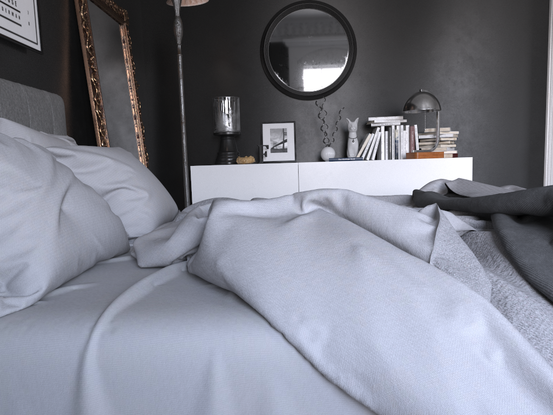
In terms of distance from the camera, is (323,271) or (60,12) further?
(60,12)

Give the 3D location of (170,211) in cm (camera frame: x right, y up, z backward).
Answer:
(-49, 3, -222)

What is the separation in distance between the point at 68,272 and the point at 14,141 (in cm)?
42

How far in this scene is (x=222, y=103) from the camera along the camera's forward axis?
439 centimetres

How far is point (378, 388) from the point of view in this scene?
2.90 ft

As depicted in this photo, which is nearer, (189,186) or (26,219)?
(26,219)

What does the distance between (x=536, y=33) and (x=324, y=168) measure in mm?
2488

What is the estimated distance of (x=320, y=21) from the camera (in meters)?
4.55

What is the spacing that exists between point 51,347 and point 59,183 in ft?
1.74

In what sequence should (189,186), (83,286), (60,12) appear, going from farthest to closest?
(189,186) > (60,12) > (83,286)

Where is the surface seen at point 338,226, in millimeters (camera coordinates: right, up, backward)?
(155, -23, -1191)

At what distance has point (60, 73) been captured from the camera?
293 cm

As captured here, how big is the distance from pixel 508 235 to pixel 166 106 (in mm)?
4084

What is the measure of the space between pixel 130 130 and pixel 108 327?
10.2ft

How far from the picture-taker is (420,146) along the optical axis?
4489 mm

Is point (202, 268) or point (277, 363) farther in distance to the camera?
point (202, 268)

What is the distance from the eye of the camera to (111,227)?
1512mm

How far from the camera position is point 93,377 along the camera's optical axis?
0.96 metres

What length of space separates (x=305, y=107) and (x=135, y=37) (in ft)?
5.60

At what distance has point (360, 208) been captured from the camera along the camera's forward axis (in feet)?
4.08

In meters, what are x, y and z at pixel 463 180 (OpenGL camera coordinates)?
(0.95, 0.18, -2.42)

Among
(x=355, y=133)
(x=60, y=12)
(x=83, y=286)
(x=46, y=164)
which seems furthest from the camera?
(x=355, y=133)

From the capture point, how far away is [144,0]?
15.1 feet
